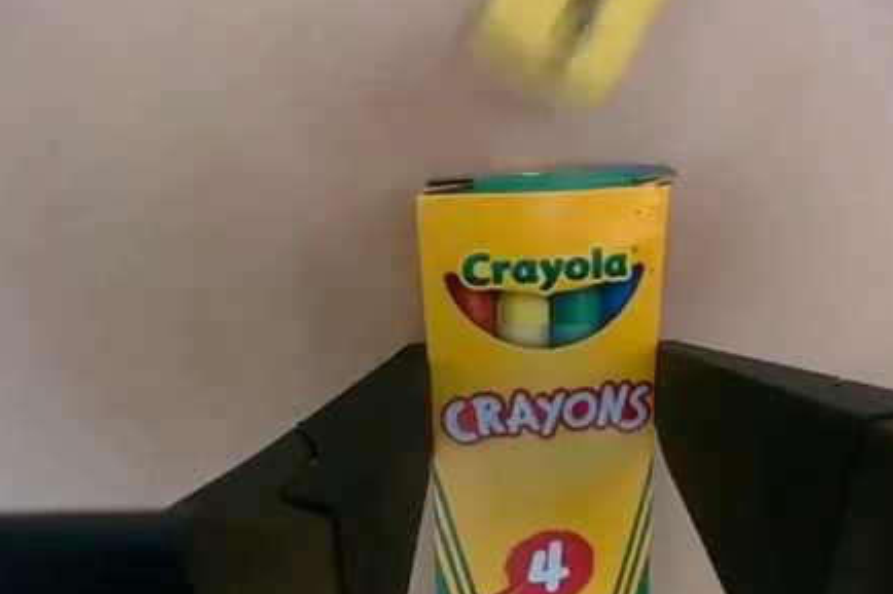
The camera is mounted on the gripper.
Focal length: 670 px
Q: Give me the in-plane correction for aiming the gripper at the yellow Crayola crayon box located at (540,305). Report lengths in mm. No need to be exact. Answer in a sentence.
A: Correction is 3 mm left and 16 mm up.
